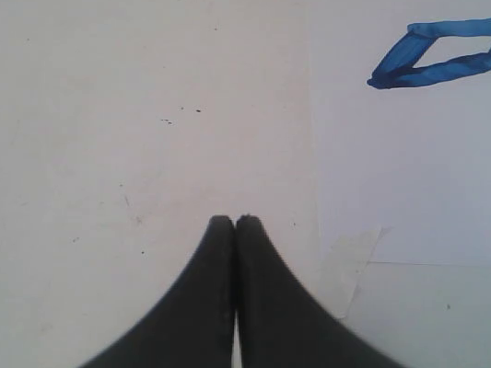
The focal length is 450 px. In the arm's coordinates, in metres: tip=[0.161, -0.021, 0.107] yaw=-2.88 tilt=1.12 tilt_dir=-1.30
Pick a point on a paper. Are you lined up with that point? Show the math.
Paper: at (423, 163)
Going straight down, the gripper lands: below the image
Offset right in the image ≈ 0.117 m
Offset up in the image ≈ 0.121 m
Image right, in the arm's axes = (cos(yaw), sin(yaw)) = (cos(-2.88), sin(-2.88)) = (-0.966, -0.259)
Image up, in the arm's axes = (-sin(yaw), cos(yaw)) = (0.259, -0.966)
Move = offset right · image right + offset up · image up = 0.117 · (-0.966, -0.259) + 0.121 · (0.259, -0.966) = (-0.082, -0.147) m
Target = tip + move = (0.161, -0.021) + (-0.082, -0.147) = (0.079, -0.168) m
Length of the move = √((-0.082)² + (-0.147)²) = 0.168 m
Lined up (within 0.02 m)? 0.168 ≥ 0.02, so no
